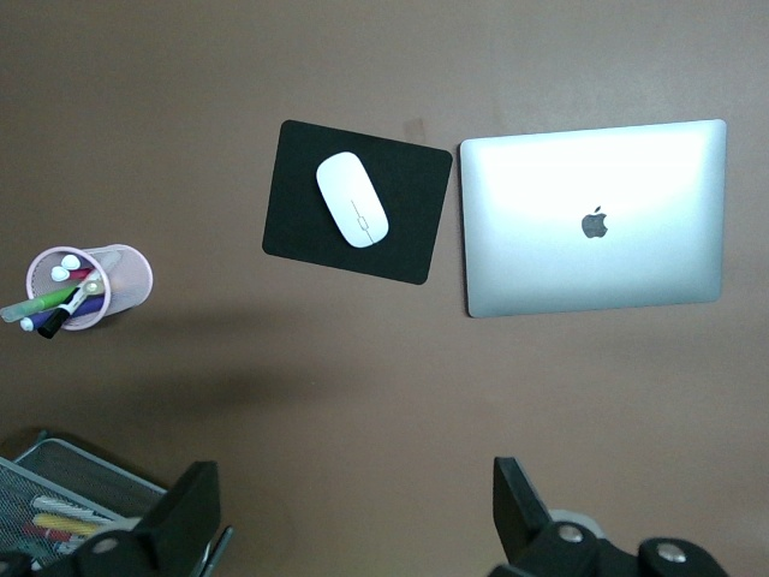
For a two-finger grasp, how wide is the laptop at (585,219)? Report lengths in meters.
0.208
